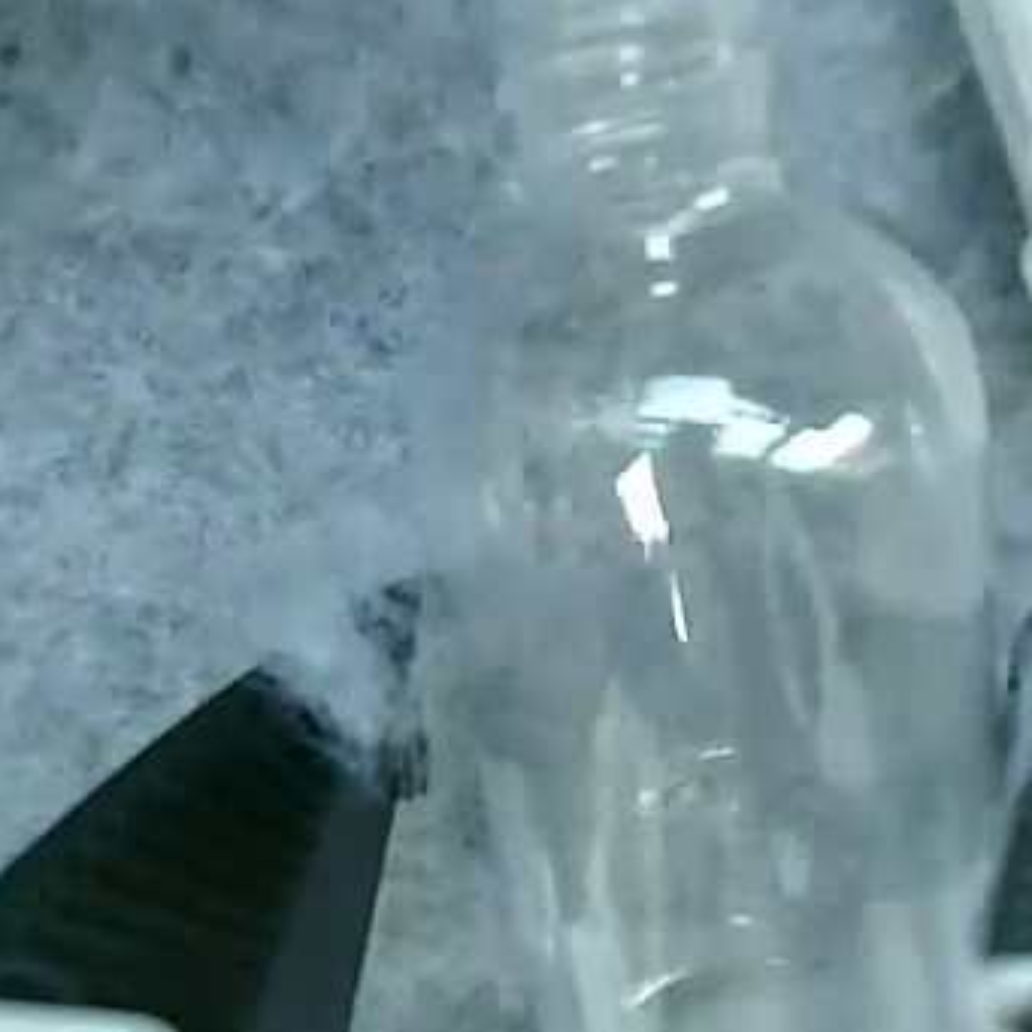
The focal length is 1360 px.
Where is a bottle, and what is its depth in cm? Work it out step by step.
Position in the image: (721, 425)
Endpoints: (457, 572), (983, 553)
Size in the image = √((983 − 457)² + (572 − 553)²) = 526 px
Actual size ≈ 4.8 cm
Distance from the camera = focal length × actual size ÷ size in the image = 1360 × 4.8 ÷ 526 = 12.4 cm
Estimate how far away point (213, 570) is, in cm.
13.9
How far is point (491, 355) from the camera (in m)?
0.12
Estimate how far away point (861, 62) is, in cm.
11.4
